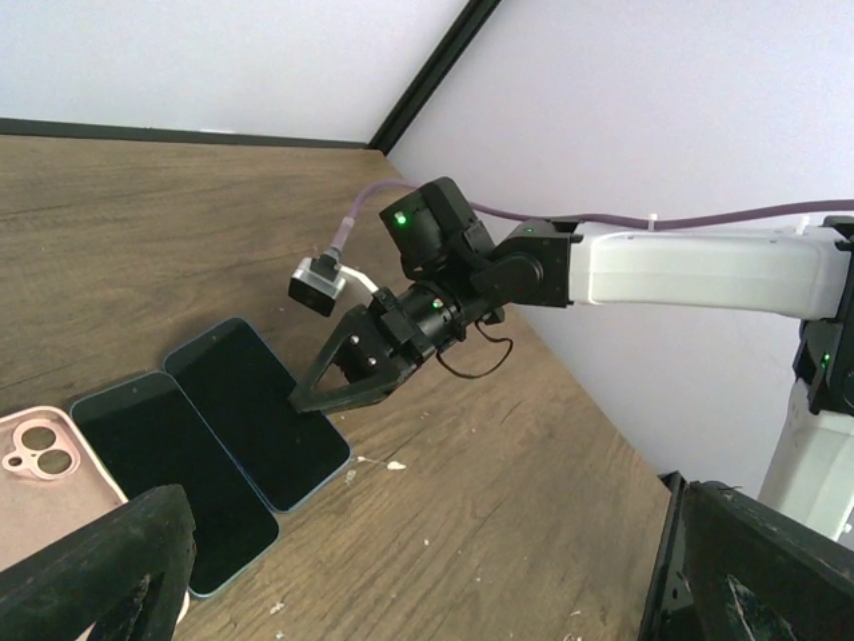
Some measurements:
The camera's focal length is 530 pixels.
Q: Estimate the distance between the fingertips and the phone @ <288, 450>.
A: Close to 0.331m.
